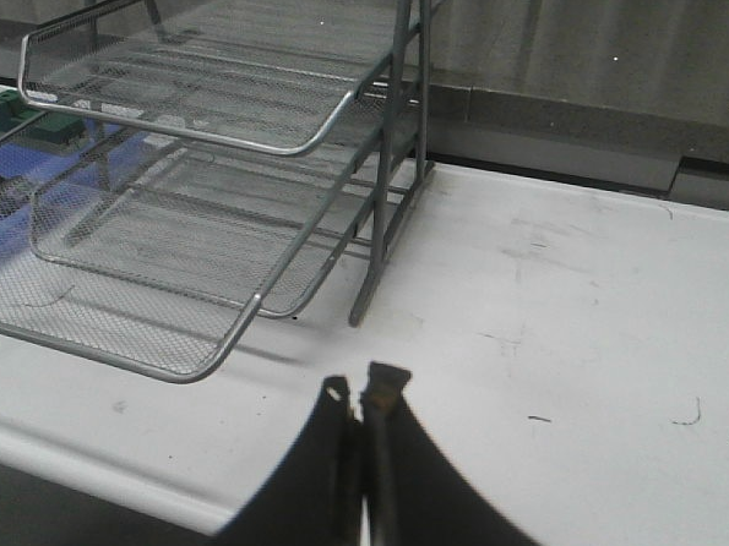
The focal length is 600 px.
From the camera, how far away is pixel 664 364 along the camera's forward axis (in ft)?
1.548

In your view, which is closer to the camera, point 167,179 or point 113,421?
point 113,421

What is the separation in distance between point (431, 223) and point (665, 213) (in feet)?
0.818

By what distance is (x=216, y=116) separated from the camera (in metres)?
0.424

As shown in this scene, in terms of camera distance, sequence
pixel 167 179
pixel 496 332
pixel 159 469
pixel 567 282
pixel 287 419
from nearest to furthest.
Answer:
pixel 159 469
pixel 287 419
pixel 496 332
pixel 567 282
pixel 167 179

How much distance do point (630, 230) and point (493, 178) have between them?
0.509 feet

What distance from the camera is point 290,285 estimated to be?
1.692ft

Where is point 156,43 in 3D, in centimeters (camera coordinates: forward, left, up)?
(53.3, 18.6, 20.5)

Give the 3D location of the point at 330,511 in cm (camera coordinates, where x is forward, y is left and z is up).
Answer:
(7.1, 0.4, -2.8)

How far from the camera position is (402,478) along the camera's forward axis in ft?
0.256

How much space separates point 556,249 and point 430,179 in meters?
0.165

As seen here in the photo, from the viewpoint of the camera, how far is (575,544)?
0.356 m

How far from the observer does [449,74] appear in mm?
672

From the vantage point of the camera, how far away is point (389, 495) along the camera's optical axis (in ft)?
0.246

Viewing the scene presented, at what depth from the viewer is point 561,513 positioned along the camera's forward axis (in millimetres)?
370

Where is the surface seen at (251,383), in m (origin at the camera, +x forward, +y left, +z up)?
(0.436, 0.081, -0.080)

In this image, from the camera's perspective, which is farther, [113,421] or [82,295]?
[82,295]

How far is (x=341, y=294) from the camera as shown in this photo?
51.9 cm

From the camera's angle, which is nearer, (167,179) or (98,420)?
(98,420)

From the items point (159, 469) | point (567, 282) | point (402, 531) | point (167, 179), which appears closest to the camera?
point (402, 531)

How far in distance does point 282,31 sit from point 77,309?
0.317m

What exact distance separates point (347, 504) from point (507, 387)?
1.264ft

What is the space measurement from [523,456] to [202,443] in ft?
0.684
